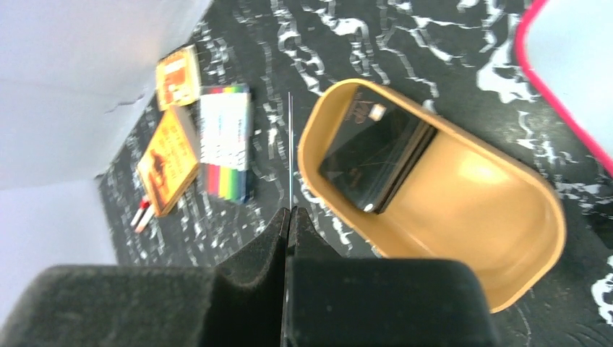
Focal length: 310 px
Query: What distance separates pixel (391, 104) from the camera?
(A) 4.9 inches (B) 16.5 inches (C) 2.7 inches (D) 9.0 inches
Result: D
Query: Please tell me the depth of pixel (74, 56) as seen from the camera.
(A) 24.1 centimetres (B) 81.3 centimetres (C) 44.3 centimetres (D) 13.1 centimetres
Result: C
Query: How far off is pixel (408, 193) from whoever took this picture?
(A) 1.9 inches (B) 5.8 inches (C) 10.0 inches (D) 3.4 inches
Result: C
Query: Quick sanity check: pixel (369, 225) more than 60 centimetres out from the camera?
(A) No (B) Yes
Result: A
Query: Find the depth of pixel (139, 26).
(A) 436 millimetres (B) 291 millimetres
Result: A
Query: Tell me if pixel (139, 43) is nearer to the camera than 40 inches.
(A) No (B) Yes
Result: B
